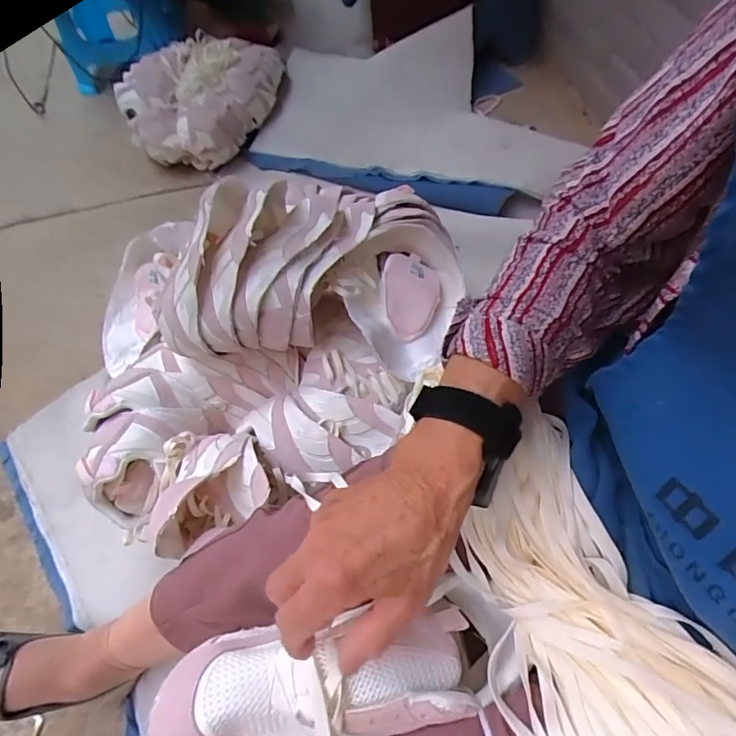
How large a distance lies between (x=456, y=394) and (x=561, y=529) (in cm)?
12.1

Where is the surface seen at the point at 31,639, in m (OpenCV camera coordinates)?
(-0.379, 0.306, 0.550)

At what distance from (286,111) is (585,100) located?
2.545 feet

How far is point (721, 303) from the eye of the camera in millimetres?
219

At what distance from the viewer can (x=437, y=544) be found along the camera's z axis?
262 millimetres

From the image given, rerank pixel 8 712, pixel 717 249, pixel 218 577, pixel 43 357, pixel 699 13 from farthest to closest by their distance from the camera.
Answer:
pixel 699 13, pixel 43 357, pixel 8 712, pixel 218 577, pixel 717 249

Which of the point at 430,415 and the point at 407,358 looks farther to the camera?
the point at 407,358

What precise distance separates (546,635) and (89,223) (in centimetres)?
129.7

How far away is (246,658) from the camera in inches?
12.41

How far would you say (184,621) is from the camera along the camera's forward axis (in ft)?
1.512

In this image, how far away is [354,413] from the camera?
2.050ft

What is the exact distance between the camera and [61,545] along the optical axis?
71.2 cm

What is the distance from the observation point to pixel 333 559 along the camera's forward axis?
0.847 ft

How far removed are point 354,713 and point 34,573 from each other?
0.627 meters

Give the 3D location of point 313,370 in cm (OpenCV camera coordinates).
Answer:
(-7.6, 0.3, 67.7)

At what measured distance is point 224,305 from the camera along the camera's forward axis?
1.899 feet

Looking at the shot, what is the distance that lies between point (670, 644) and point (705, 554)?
0.075 metres

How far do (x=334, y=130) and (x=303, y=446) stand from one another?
1.079 meters

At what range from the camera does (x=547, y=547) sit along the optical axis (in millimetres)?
327

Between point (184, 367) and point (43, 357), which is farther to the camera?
point (43, 357)

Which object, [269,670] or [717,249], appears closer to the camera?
[717,249]

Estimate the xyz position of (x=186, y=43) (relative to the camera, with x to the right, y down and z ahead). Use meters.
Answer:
(-0.471, -0.844, 1.267)

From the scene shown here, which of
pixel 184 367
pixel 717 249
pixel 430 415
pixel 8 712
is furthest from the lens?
pixel 184 367
